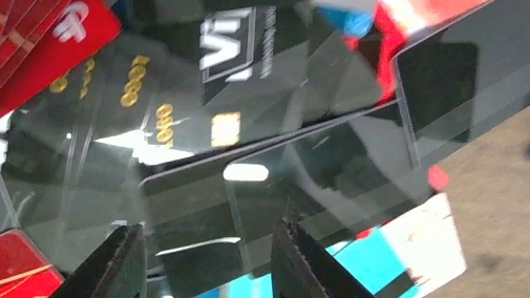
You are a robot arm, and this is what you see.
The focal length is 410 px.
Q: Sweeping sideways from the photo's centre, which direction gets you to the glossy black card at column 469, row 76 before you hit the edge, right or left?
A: right
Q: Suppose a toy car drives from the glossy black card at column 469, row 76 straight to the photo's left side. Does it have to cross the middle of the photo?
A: yes
